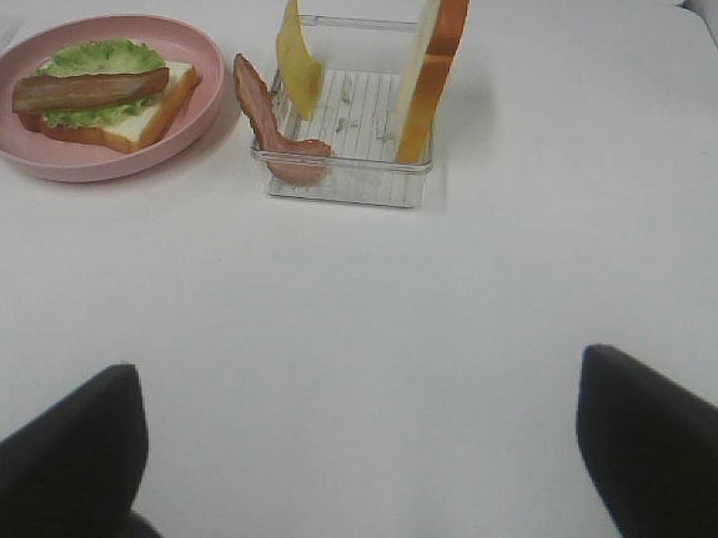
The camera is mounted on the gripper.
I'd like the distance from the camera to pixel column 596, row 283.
Looks like 0.436m.
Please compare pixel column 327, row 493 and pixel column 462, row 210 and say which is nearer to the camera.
Pixel column 327, row 493.
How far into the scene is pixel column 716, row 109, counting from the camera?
I'd say 0.554m.
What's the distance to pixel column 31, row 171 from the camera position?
It's about 0.468m away.
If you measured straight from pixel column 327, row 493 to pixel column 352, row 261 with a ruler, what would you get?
I'd say 0.161m.
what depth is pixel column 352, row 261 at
0.445m or so.
